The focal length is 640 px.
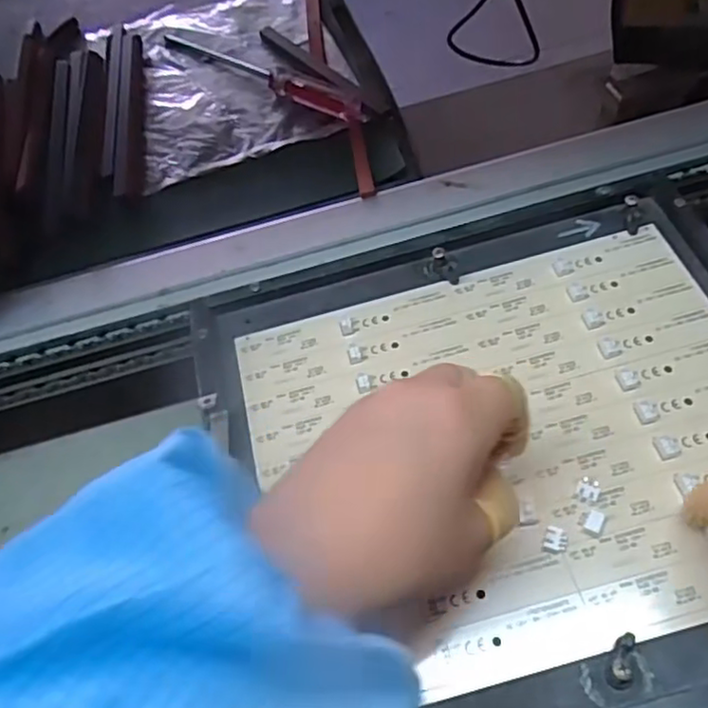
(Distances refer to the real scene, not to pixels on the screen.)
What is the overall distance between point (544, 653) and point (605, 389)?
0.134m

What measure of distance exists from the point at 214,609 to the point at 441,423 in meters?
0.094

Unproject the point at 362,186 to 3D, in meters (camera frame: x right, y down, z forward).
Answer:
(0.005, -0.112, 0.428)

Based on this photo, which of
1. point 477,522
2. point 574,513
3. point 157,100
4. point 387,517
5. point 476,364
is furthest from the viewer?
point 157,100

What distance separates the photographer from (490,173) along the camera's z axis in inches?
16.33

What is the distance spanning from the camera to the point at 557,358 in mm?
346

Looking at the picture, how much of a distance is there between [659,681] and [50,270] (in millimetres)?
409

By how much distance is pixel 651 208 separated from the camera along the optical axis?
0.389m

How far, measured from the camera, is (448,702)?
0.868 ft

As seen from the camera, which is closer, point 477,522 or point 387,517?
point 387,517

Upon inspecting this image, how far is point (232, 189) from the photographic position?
0.458 m

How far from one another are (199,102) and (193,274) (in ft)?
0.571

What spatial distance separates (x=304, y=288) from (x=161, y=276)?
0.314 feet

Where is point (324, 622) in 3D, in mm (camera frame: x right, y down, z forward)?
(-8, 70, 168)

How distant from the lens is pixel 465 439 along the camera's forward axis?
221mm

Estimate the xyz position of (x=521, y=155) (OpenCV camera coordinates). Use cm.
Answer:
(11.1, -13.2, 42.6)

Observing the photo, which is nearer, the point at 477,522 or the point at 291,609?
the point at 291,609

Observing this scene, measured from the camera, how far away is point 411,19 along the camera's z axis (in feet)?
6.060

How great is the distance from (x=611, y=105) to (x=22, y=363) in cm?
49.8

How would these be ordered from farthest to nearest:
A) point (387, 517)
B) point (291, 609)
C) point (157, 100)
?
point (157, 100) > point (387, 517) > point (291, 609)

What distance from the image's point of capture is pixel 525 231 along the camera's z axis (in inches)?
15.51

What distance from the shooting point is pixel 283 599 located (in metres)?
0.167

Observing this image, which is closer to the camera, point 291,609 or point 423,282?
point 291,609
